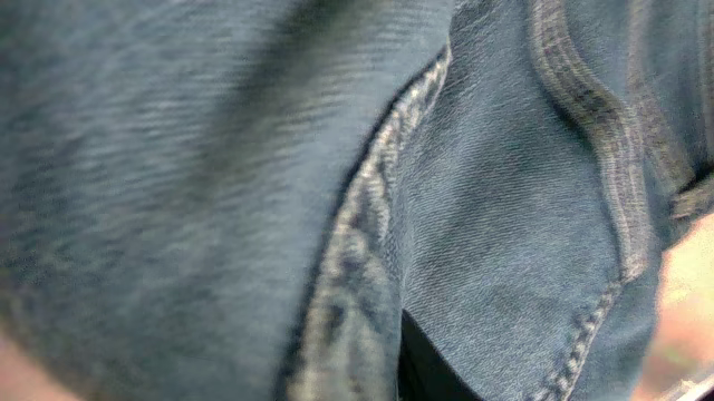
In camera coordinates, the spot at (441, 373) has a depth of sixty-two millimetres.
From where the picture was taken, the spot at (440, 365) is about sixty-five millimetres away.
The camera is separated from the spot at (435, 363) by sixty-five millimetres.
